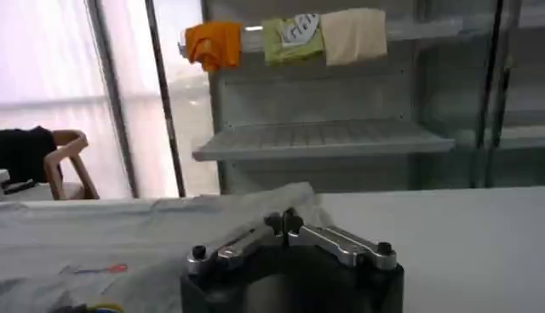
Which one is less deep in the scene, the shirt at x=154, y=230 or the point at x=444, y=89? Tell me briefly.
Should be the shirt at x=154, y=230.
Depth reading at the point at x=168, y=234? [centimetres] Roughly is fine. Tell me briefly.
Approximately 37 centimeters.
What's the distance from my viewpoint to the point at x=524, y=34? [centimetres] Roughly is fine. Tell me briefly.
109 centimeters or so.
Say the depth of the point at x=419, y=82. [centimetres] Roughly is fine. Answer in a sentence.
That's 120 centimeters.
Give the depth of the point at x=520, y=83 relative to the camera. [centimetres] Roughly is fine. Answer in a sentence.
The camera is 115 centimeters from the point at x=520, y=83.
